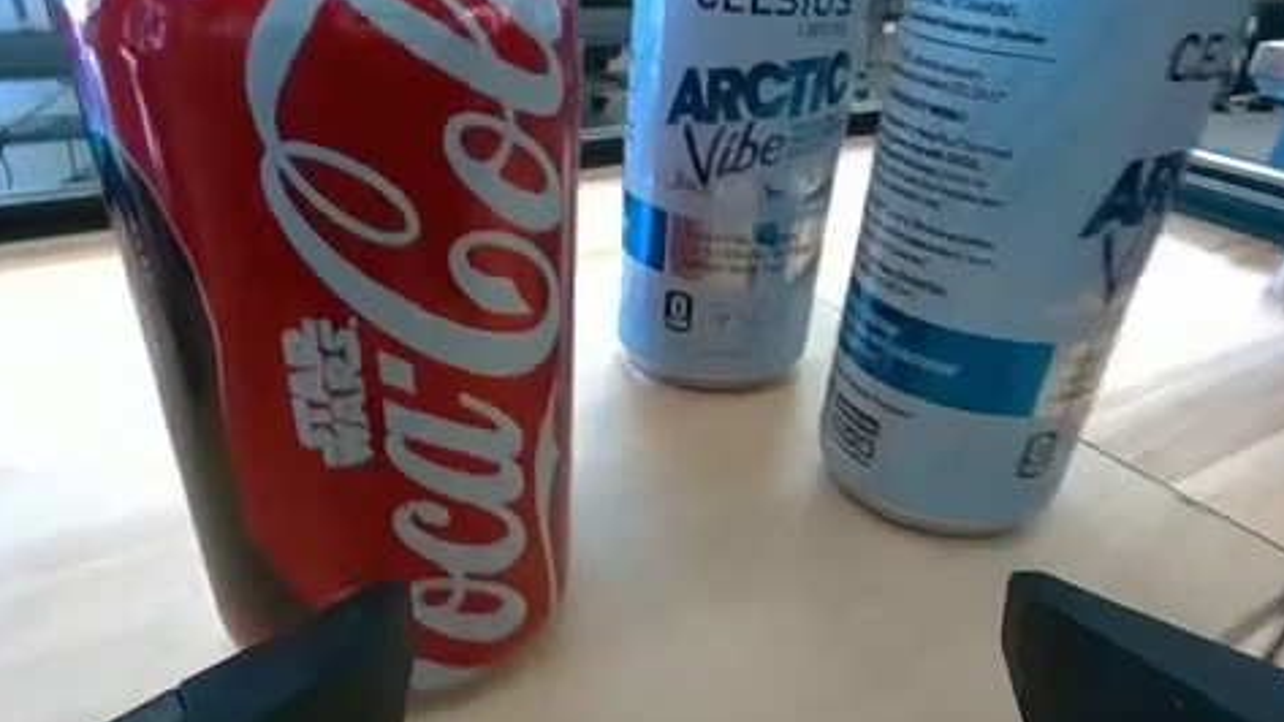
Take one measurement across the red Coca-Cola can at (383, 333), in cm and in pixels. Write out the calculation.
Actual span ≈ 5.9 cm
Edge pixels: (145, 333), (571, 333)
Span in pixels = 571 - 145 = 426 px
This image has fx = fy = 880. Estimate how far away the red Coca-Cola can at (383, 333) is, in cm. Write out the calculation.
Distance = focal length · actual span / span in pixels = 880 · 5.9 / 426 = 12.2 cm
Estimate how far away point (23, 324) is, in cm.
36.3
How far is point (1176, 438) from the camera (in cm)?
33.6
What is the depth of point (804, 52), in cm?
20.0
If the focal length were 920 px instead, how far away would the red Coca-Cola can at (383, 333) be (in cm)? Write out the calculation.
Distance = focal length · actual span / span in pixels = 920 · 5.9 / 426 = 12.7 cm
